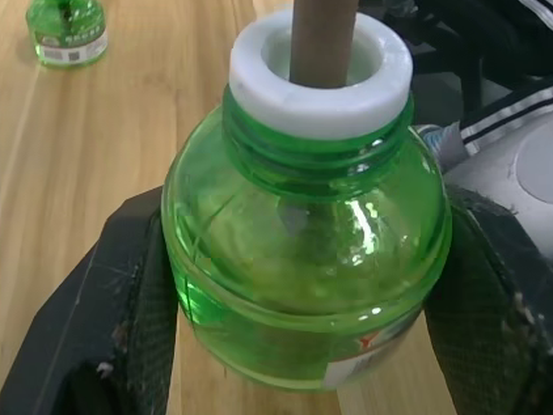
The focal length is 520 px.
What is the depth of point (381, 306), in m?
0.068
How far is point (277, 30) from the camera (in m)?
0.067
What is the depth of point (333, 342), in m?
0.070
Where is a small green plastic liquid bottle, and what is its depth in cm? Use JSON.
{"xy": [305, 233], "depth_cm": 6.6}
